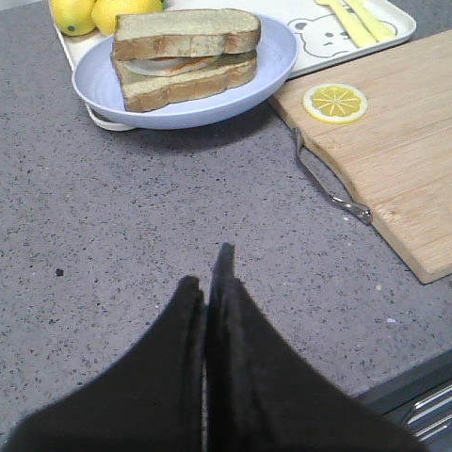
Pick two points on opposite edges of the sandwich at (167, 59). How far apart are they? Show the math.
Real size: about 14.7 cm
Opposite edges: (112, 64), (255, 52)
Apparent size = sqrt((255 - 112)^2 + (64 - 52)^2) = 144 px
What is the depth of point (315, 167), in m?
0.403
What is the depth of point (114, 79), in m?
0.493
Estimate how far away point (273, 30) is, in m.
0.496
